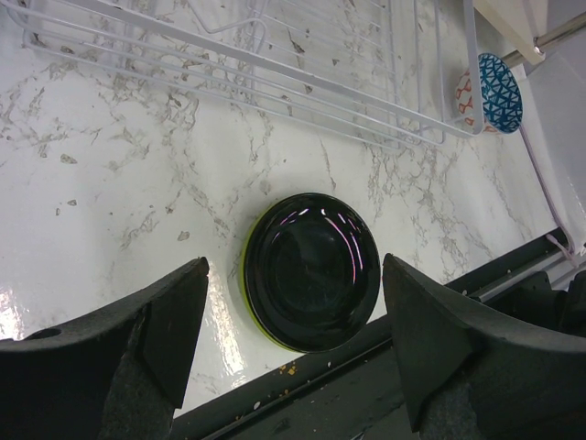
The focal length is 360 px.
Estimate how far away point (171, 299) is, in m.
0.11
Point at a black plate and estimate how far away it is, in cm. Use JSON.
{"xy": [311, 269], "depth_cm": 35.4}
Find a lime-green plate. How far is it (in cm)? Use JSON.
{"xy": [249, 303], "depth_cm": 30.5}
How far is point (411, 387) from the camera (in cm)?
11.2
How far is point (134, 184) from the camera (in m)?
0.29
